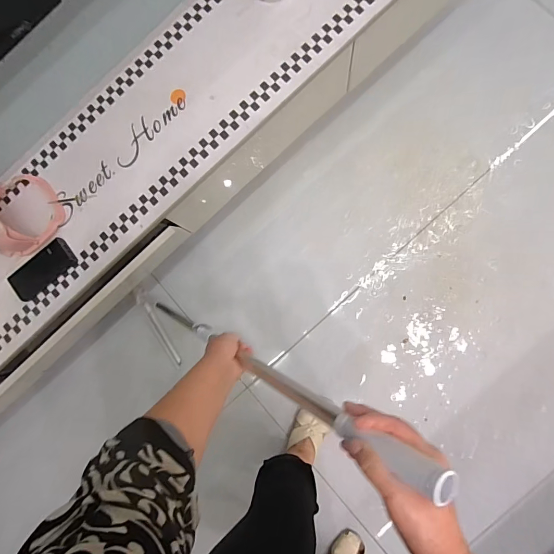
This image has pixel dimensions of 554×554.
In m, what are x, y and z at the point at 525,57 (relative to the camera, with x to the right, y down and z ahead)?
(0.758, -0.672, 1.097)

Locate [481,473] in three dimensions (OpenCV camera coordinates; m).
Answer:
(0.584, 0.560, 1.025)

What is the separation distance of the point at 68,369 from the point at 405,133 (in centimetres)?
131.6

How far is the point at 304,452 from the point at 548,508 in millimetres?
690

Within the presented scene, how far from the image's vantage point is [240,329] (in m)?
1.138

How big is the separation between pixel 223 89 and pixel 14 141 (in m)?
0.452

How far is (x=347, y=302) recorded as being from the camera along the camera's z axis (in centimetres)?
111.5

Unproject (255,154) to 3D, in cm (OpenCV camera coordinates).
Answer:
(-5.5, -31.6, 92.9)

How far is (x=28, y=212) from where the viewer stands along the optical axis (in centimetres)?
78.6

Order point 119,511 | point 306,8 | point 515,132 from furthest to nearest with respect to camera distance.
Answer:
point 515,132 > point 306,8 > point 119,511

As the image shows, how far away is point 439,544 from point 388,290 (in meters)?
0.852

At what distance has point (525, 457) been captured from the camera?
3.333 ft

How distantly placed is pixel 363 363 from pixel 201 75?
876 mm

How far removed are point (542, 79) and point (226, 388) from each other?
4.270ft

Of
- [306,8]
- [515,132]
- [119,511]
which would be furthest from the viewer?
[515,132]

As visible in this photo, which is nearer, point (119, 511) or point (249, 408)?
point (119, 511)

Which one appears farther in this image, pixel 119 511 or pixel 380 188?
pixel 380 188

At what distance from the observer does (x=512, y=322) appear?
1.057m

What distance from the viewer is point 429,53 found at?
1.120 meters

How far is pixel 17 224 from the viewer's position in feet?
2.578

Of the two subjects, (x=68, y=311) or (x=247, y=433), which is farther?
(x=247, y=433)

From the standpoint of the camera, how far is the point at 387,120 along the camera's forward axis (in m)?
1.121

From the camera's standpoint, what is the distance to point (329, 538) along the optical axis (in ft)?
3.441
